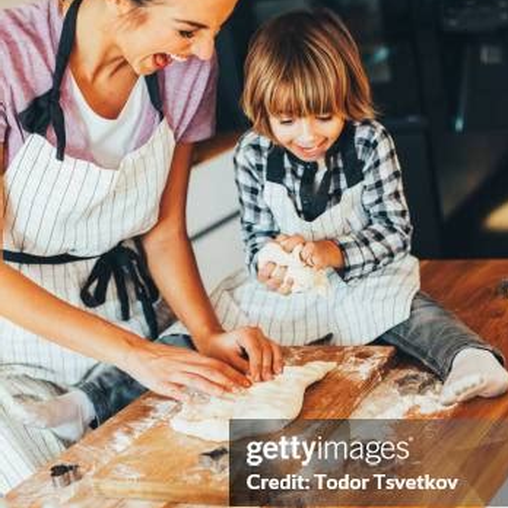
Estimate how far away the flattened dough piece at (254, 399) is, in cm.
135.4
